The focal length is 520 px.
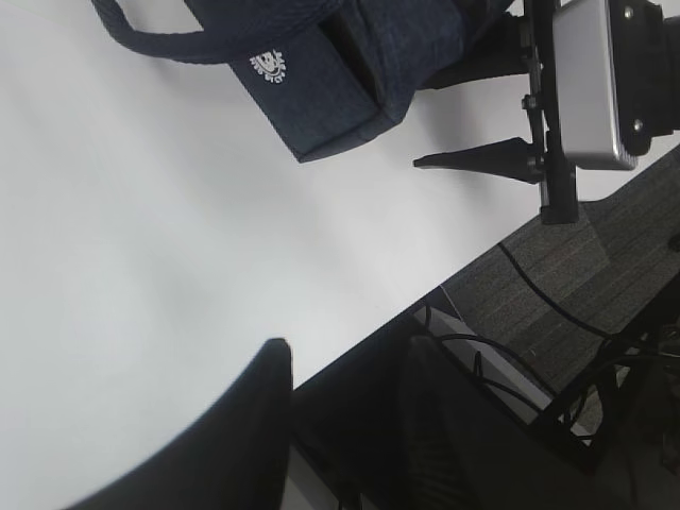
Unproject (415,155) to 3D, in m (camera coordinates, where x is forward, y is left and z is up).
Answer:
(0.440, -0.064, 0.069)

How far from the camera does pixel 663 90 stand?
24.9cm

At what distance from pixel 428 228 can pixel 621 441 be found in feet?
0.996

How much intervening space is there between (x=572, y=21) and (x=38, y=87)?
33.2 cm

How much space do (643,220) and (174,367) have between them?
1.569 meters

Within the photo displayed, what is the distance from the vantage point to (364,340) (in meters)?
0.441

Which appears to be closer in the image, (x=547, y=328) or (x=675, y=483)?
(x=675, y=483)

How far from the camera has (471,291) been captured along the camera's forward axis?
54.09 inches

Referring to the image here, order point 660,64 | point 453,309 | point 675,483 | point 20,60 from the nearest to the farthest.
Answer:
point 660,64 → point 20,60 → point 675,483 → point 453,309

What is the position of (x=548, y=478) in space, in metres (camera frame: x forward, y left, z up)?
(0.067, -0.027, -0.031)

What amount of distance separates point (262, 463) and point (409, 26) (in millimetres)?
201

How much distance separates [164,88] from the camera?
0.381 meters

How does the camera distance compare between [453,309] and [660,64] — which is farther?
[453,309]

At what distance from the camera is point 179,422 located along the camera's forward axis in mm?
387

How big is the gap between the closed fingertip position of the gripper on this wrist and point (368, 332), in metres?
0.315

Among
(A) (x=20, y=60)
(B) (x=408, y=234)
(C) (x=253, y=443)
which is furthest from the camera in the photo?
(B) (x=408, y=234)

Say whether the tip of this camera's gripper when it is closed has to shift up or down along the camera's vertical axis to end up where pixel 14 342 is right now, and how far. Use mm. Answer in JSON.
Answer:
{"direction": "down", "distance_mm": 35}

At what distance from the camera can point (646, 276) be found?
1.567m

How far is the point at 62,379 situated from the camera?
1.192 feet

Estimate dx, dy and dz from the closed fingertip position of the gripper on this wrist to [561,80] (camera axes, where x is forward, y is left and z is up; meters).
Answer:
(0.138, -0.106, 0.112)

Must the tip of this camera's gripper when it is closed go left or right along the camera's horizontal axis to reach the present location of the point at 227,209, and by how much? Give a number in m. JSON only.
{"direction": "left", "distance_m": 0.087}

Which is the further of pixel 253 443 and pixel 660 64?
pixel 660 64

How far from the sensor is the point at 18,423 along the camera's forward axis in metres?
0.356

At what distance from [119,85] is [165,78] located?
31 millimetres

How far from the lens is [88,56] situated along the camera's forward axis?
36.6 cm

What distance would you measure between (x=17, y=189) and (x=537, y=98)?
0.332 metres

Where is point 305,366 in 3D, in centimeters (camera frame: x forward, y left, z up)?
(41.6, 2.7, -10.2)
